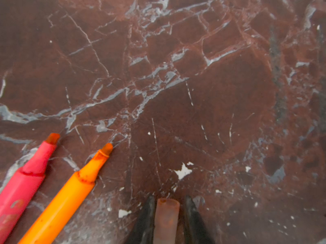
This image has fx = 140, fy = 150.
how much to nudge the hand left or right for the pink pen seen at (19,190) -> 8.8 cm to the left, more or less.
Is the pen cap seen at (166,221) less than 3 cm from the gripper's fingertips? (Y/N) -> Y
